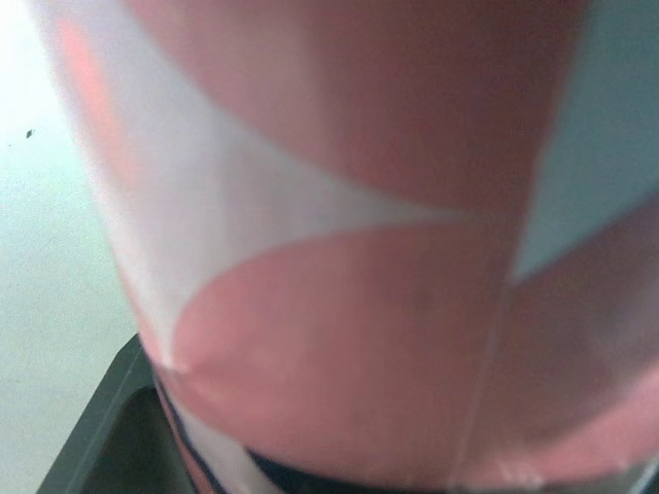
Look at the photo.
<question>how about the point at <279, 53>, is it farther than 30 centimeters from the camera</question>
<answer>no</answer>
<question>From the camera, how far is the point at <191, 195>? Answer in a sentence.</question>
<answer>I'd say 13.6 centimeters.</answer>
<question>Checking: how far is the point at <307, 85> from my camera right now? Tell me briefly.</question>
<answer>13.0 centimeters from the camera.</answer>
<question>The point at <115, 412> — depth? Tell me briefly.</question>
<answer>Roughly 6.2 centimeters.</answer>
<question>At what distance from the camera does the point at <203, 133> appear? Answer in a sentence.</question>
<answer>I'd estimate 13.5 centimeters.</answer>
